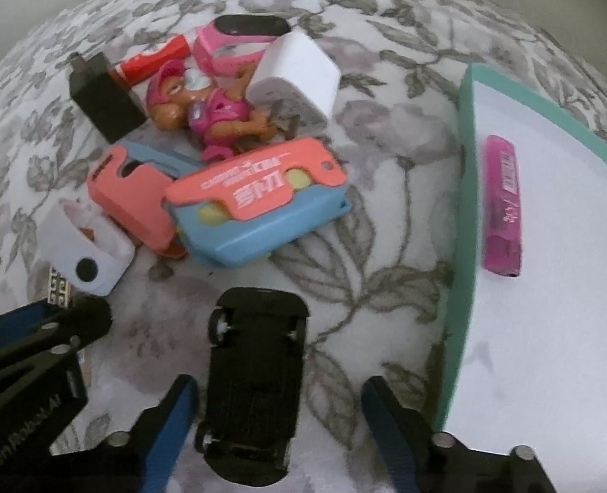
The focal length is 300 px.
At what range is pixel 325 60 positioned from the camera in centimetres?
14.2

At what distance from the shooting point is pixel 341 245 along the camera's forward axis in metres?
0.137

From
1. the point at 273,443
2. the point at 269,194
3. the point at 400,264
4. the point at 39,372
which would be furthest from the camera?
the point at 400,264

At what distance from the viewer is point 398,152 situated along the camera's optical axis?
0.153 meters

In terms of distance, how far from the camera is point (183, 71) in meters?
0.143

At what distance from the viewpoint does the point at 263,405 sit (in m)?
0.092

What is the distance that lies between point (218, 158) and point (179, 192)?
4.3 centimetres

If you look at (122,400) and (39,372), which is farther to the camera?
(122,400)

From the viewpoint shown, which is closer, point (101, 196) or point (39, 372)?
point (39, 372)

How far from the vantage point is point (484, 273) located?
12.7cm

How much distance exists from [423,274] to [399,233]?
22 mm

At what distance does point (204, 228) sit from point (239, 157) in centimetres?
3.5

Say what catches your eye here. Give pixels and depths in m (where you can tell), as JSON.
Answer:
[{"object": "magenta lighter", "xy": [503, 204], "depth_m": 0.127}, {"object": "red tube", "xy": [149, 61], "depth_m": 0.172}, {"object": "black toy car", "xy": [255, 386], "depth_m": 0.095}, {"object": "white charger", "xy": [297, 76], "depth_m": 0.125}, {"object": "pink band", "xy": [238, 42]}, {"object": "teal-rimmed white tray", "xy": [464, 228], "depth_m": 0.126}]

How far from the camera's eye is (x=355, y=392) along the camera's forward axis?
115 millimetres

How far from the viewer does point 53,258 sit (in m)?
0.092

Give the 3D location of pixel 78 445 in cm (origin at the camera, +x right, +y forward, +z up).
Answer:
(-12.4, 10.4, -10.4)

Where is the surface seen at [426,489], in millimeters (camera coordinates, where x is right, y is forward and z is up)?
(33, 52, -57)

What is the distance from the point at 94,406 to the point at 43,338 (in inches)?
2.82
